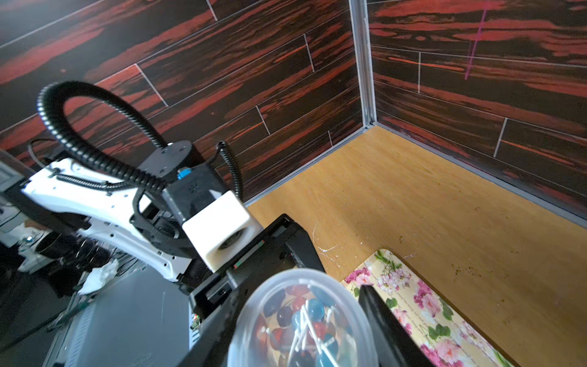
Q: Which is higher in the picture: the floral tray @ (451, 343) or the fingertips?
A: the fingertips
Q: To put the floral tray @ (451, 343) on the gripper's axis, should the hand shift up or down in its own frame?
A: down
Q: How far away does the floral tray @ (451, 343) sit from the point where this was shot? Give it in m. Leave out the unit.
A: 0.348
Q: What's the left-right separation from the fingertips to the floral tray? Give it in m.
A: right: 0.260
